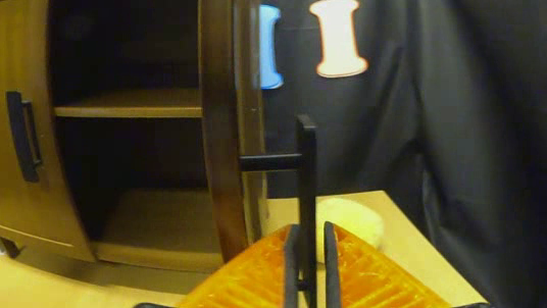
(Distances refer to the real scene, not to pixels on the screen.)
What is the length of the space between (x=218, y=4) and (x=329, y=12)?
1.098m

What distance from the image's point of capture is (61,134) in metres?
0.423

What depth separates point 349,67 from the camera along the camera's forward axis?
43.63 inches

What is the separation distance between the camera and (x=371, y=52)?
1091 millimetres

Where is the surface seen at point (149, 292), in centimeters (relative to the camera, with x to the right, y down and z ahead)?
(-23.3, 30.2, 53.7)

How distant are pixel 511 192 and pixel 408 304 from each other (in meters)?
0.820

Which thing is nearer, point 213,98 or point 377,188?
point 213,98

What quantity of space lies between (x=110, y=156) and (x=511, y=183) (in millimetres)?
1034

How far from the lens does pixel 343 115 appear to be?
1.170 metres

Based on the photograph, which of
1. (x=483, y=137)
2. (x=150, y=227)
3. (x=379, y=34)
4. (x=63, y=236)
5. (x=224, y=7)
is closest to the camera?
(x=224, y=7)

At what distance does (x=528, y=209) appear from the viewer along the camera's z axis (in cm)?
62.5

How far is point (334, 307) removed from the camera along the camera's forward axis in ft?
0.279

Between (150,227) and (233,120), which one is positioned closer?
(233,120)

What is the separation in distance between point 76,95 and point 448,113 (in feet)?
3.049

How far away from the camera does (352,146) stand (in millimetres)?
1217

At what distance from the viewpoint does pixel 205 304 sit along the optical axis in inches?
3.52

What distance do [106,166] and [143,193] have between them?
13.9 centimetres

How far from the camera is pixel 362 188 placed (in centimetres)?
128.4

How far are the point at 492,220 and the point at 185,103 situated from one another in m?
0.832

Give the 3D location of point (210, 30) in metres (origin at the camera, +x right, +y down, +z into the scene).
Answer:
(-0.021, -0.045, 0.098)

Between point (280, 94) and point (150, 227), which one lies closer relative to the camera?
point (150, 227)

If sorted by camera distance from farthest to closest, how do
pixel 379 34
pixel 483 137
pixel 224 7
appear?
pixel 379 34 > pixel 483 137 > pixel 224 7

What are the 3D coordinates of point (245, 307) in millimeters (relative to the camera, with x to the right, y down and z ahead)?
(-9, 52, 88)
